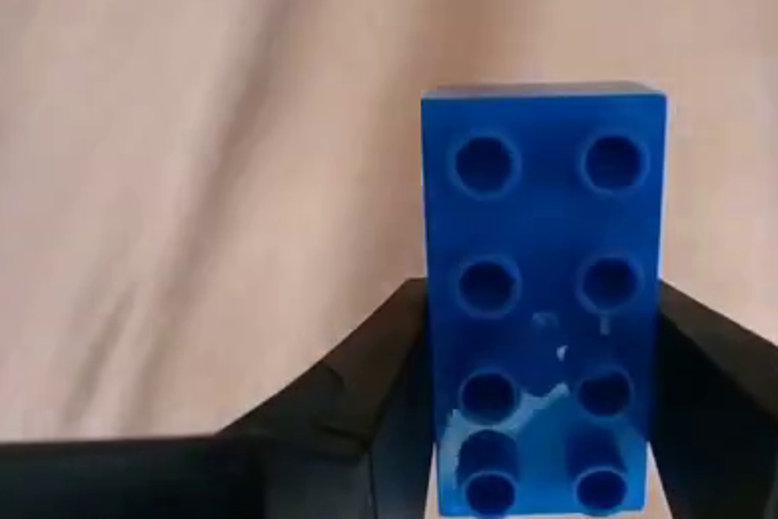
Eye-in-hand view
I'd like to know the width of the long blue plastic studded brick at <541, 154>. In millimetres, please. 30 mm.
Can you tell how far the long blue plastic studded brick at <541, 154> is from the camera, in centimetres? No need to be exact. 8 cm.
